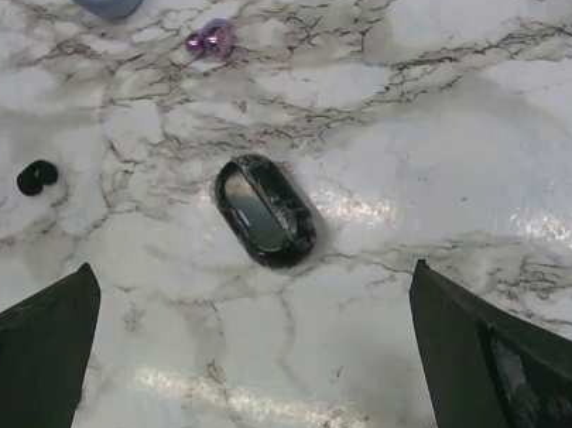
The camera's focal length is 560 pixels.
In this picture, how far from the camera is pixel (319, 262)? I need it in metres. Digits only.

0.296

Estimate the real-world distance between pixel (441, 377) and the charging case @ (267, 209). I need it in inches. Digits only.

6.6

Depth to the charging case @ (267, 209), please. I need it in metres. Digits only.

0.282

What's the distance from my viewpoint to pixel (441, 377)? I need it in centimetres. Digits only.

12.6

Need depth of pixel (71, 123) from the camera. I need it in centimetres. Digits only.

36.2

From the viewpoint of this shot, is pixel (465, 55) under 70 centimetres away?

yes

